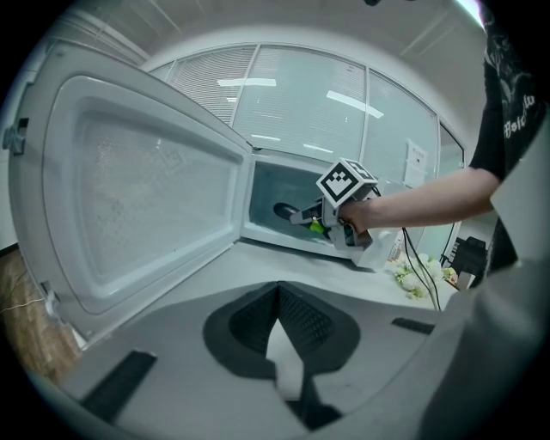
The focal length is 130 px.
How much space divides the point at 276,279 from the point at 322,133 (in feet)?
3.492

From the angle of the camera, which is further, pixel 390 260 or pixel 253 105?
pixel 253 105

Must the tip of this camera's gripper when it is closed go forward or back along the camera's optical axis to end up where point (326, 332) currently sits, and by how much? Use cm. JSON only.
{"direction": "back", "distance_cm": 5.7}

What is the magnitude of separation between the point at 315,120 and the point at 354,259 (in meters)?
1.028

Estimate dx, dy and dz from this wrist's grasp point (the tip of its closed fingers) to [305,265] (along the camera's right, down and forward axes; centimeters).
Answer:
(6.4, 5.9, 19.6)

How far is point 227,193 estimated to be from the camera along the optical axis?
255mm

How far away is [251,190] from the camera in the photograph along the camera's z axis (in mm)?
330

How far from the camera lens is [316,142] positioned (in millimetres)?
883

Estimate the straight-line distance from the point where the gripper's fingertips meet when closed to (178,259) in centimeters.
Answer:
15.0

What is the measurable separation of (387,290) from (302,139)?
102.1 cm

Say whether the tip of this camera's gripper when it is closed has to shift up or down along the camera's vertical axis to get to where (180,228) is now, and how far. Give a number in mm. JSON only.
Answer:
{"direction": "up", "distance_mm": 41}

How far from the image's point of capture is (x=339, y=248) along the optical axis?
23.7cm

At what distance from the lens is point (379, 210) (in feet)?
0.571

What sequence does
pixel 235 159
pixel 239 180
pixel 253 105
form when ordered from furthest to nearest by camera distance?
pixel 253 105
pixel 239 180
pixel 235 159

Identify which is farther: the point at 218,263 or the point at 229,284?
the point at 218,263

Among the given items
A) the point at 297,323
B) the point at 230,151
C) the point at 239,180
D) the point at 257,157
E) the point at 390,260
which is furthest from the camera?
the point at 390,260

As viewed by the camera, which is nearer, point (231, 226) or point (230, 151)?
point (230, 151)

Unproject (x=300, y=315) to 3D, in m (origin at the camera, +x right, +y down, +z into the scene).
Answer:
(0.016, 0.065, 0.075)

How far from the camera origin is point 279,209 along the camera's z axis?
366 mm

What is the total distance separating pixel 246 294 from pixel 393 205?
0.225 meters

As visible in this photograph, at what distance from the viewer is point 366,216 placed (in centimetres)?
19.2

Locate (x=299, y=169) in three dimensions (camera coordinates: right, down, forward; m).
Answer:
(0.057, -0.122, 0.303)

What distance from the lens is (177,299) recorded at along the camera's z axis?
13.7 cm

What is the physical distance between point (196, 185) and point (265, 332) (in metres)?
0.194

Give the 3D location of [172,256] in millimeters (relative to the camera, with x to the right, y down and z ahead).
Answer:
(-141, 50, 145)

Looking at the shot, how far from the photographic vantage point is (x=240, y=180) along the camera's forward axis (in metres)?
0.273

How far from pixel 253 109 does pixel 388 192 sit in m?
1.107
